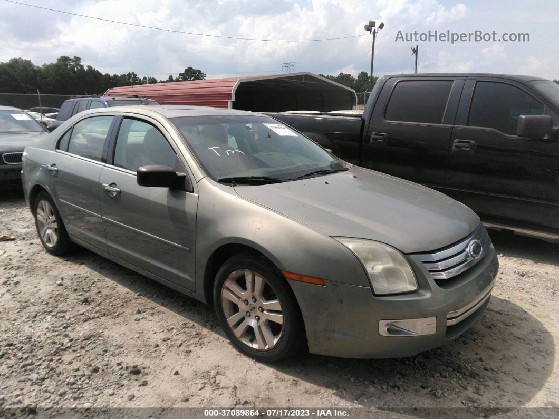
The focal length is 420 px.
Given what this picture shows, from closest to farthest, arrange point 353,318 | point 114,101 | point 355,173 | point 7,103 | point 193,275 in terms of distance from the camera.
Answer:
point 353,318
point 193,275
point 355,173
point 114,101
point 7,103

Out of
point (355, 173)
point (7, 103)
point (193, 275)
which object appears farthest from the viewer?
point (7, 103)

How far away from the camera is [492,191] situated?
4.52m

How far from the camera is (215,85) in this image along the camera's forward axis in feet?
48.9

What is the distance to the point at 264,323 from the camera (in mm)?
2596

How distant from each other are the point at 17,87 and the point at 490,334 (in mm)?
65586

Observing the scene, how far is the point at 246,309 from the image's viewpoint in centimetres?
267

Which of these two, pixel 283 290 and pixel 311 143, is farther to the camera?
pixel 311 143

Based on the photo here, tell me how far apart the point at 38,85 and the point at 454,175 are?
63754 millimetres

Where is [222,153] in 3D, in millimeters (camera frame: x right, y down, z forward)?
(-427, -425, 3166)

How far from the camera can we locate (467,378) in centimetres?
254

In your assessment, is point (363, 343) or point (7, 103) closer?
point (363, 343)

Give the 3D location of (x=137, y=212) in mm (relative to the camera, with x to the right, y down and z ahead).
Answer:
(-1089, 24, 3225)

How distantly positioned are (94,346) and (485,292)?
2.60 metres

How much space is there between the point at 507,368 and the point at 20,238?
5273 mm

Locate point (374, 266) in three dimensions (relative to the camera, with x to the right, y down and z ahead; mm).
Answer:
(511, 309, 2260)

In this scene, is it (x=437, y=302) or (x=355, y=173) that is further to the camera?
(x=355, y=173)

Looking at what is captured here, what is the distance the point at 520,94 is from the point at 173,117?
11.9 feet

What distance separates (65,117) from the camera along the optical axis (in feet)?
33.2

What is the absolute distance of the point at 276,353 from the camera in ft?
8.36

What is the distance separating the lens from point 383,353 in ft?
7.61

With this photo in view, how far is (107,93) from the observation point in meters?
14.1

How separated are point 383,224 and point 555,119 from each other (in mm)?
2923
